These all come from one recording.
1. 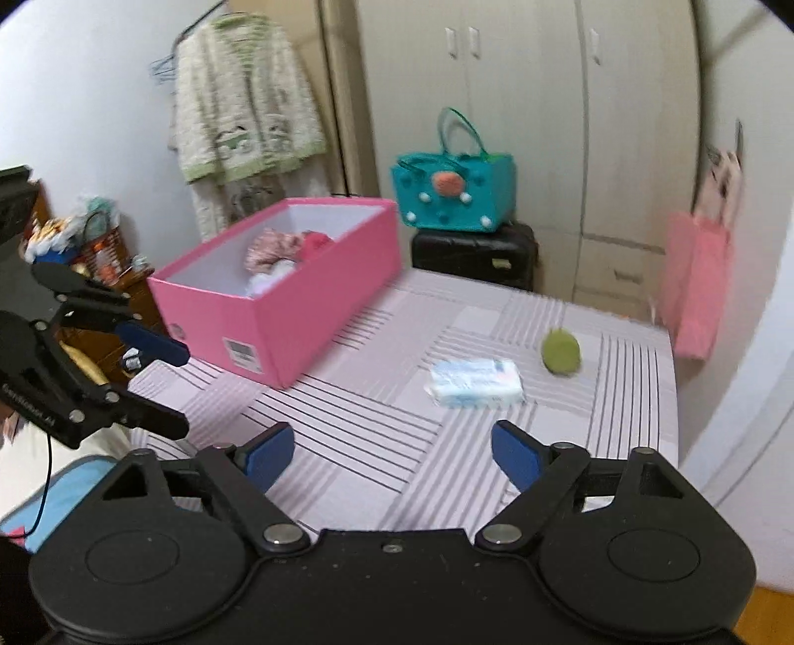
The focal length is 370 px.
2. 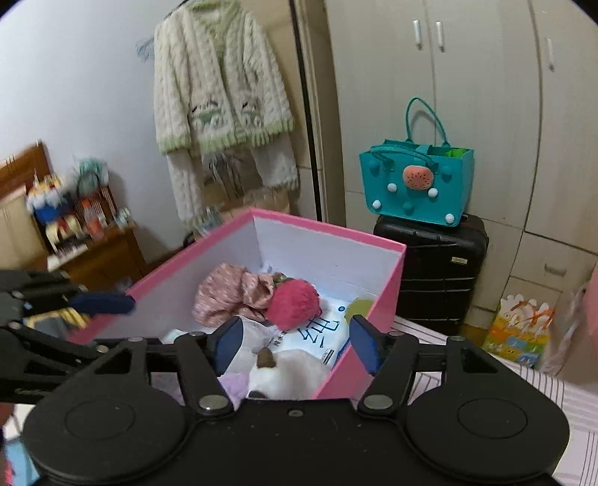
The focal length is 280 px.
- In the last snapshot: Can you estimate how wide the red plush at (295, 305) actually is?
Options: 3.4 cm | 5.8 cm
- 5.8 cm
